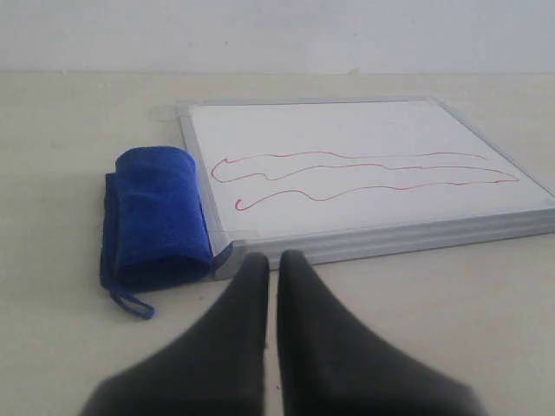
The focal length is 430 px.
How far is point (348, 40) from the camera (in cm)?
70.8
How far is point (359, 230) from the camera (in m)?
0.395
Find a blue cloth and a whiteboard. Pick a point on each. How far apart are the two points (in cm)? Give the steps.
Blue cloth: at (154, 240), depth ~ 31.6 cm
Whiteboard: at (293, 169), depth ~ 47.7 cm
Difference in the image plane ~ 12.5 cm
Depth difference = 47.7 - 31.6 = 16.1 cm
Distance = sqrt(difference in the image plane**2 + depth difference**2) = sqrt(12.5**2 + 16.1**2) = 20.4 cm
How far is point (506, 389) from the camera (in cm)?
28.8
